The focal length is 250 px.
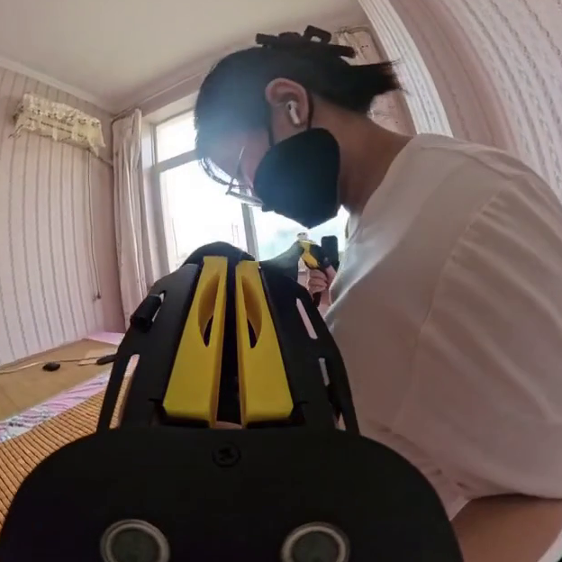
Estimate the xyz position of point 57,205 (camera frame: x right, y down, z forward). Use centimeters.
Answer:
(-190.6, -61.9, 155.2)

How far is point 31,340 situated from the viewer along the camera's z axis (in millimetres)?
1345

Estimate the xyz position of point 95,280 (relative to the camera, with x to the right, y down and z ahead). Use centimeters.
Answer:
(-180.4, 3.1, 204.6)

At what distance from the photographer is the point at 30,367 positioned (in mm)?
1140

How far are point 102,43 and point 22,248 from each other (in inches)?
70.96

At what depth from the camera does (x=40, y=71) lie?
3.243 feet

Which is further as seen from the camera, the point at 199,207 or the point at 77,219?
the point at 199,207

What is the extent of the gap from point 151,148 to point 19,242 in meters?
1.73

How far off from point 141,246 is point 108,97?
1.70 m

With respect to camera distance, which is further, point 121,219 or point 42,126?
point 121,219

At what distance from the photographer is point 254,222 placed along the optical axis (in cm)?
247.0

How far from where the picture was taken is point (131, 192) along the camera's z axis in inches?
86.11

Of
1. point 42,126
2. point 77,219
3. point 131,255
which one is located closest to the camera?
point 42,126

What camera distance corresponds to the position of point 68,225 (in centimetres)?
170.4

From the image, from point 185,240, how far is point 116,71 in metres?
1.90

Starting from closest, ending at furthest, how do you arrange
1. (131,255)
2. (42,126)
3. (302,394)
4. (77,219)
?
(302,394) < (42,126) < (77,219) < (131,255)

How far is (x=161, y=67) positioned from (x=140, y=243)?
1.83m

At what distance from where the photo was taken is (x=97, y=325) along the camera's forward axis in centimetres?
207.6

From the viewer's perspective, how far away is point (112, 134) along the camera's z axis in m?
2.06

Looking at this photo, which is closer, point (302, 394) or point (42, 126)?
point (302, 394)

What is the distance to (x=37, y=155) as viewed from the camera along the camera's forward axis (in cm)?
126.4

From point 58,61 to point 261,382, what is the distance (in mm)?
2705

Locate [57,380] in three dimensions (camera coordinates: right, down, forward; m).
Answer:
(-1.326, 0.663, 1.094)
